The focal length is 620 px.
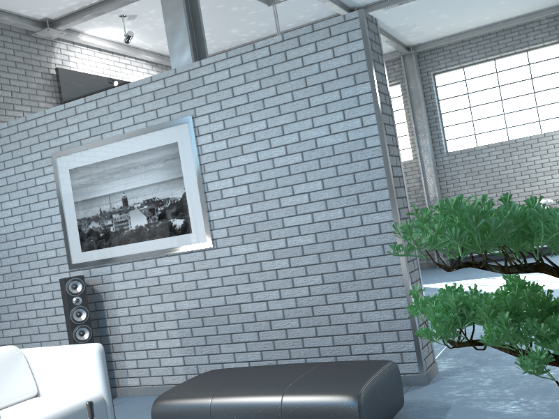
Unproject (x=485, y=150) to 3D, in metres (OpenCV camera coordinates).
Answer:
(3.62, -1.04, 10.72)

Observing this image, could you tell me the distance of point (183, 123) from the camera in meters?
4.74

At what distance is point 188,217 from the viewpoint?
15.7 ft

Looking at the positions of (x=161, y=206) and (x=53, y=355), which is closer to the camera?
(x=53, y=355)

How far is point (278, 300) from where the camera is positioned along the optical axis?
4.46 metres

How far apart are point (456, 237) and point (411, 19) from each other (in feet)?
30.9

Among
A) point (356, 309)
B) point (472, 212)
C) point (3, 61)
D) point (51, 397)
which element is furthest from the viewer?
point (3, 61)

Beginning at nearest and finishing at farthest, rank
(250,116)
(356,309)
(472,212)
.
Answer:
(472,212), (356,309), (250,116)

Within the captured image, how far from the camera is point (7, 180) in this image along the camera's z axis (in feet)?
18.7

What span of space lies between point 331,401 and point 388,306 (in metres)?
1.21

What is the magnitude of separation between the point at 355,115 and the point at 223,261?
148 centimetres

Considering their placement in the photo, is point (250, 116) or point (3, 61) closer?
point (250, 116)

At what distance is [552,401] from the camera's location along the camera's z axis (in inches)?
129

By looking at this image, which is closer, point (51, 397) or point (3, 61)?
point (51, 397)

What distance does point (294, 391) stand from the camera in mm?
3139

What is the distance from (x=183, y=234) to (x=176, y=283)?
399 millimetres

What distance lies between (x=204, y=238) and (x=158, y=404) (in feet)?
4.89

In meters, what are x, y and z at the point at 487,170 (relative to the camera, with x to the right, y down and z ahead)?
(3.65, -0.69, 10.72)

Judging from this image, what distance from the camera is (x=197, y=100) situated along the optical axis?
4.70 metres

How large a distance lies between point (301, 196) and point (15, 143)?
287 cm

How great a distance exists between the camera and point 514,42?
10.4m

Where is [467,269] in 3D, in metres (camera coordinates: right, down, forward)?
(3.06, 0.98, 9.96)

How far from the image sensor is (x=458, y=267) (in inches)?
28.4
